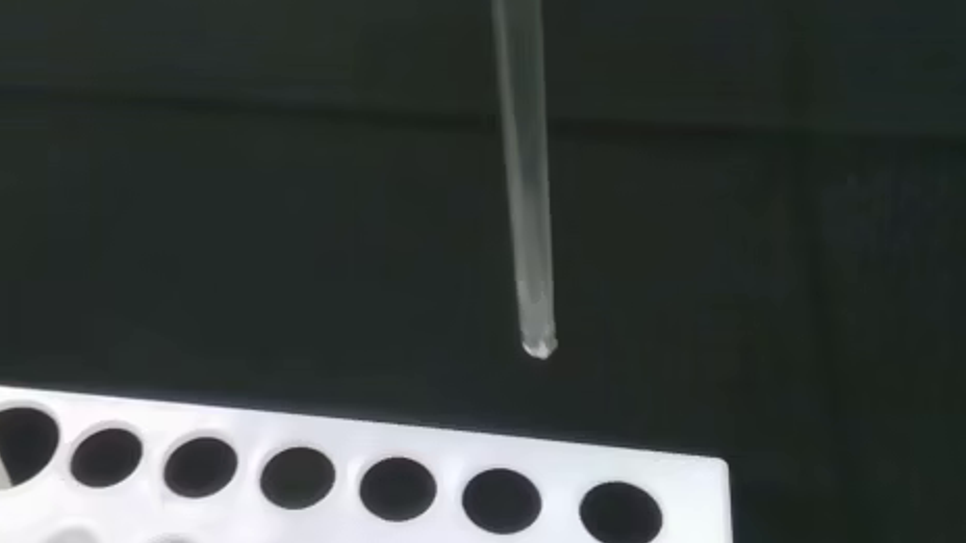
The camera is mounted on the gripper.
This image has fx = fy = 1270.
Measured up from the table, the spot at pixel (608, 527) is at 8.8 cm.
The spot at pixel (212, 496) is 9.0 cm above the table.
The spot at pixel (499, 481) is 8.8 cm above the table.
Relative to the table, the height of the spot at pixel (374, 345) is 0.0 cm.
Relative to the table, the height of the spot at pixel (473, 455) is 8.9 cm.
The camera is 39.2 cm above the table.
